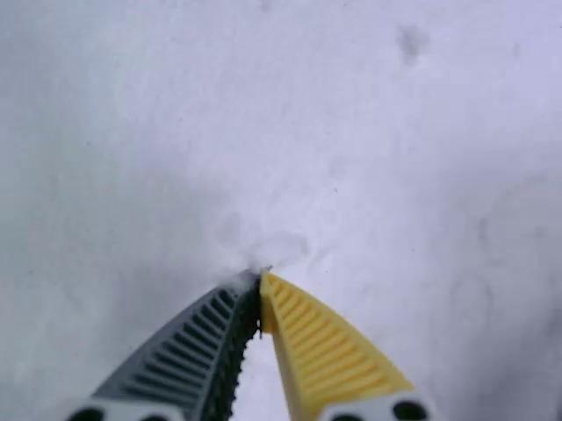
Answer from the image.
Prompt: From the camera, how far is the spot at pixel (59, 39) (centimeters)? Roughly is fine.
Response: 17 cm

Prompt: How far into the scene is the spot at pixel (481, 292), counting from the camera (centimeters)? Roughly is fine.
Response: 17 cm

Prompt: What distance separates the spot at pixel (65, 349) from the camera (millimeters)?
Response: 151 mm

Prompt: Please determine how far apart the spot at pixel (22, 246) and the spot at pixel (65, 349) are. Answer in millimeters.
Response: 43 mm

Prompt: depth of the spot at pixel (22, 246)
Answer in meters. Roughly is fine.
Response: 0.15 m

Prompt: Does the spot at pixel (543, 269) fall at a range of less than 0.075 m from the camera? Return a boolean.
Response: false

